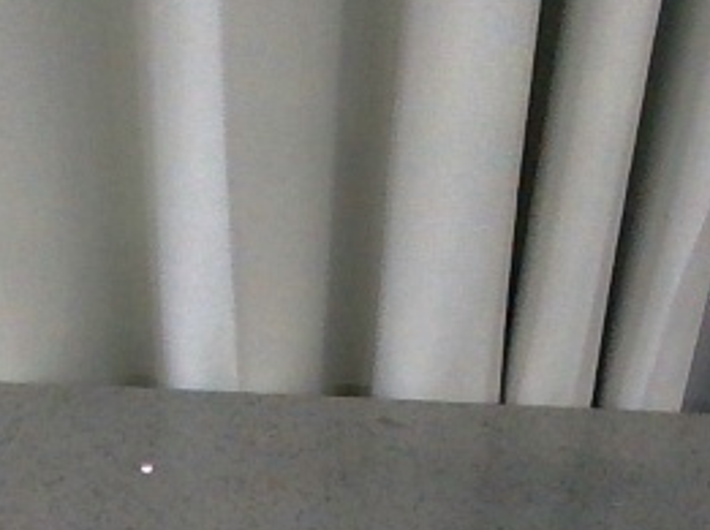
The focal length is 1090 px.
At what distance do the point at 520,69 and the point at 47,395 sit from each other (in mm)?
333

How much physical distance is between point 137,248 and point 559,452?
0.278 meters

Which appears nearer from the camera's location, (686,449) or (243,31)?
(243,31)

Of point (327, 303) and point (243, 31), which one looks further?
point (327, 303)

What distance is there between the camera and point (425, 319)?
0.639 meters

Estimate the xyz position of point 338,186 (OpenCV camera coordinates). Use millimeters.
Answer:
(-9, -43, 623)

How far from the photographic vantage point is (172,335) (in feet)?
2.179

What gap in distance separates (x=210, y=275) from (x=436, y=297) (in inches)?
5.13

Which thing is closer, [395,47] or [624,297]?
[395,47]

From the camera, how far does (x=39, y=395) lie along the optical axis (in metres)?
0.649

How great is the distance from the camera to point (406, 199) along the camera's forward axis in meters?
0.614

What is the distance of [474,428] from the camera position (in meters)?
0.642

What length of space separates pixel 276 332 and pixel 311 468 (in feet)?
0.302

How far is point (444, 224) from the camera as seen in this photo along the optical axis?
1.997 ft

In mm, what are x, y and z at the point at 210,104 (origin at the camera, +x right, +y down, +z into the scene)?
(-75, -82, 574)

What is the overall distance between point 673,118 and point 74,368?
0.383 metres

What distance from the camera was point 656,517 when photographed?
1.868 feet

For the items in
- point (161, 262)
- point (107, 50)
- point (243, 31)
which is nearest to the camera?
point (243, 31)

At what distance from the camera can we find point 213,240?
0.613 m

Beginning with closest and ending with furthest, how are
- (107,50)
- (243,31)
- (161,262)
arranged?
1. (243,31)
2. (107,50)
3. (161,262)

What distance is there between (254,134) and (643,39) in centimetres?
20.3

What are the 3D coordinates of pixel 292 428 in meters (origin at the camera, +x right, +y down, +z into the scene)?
(-0.037, 0.096, 0.632)

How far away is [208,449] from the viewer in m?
0.607
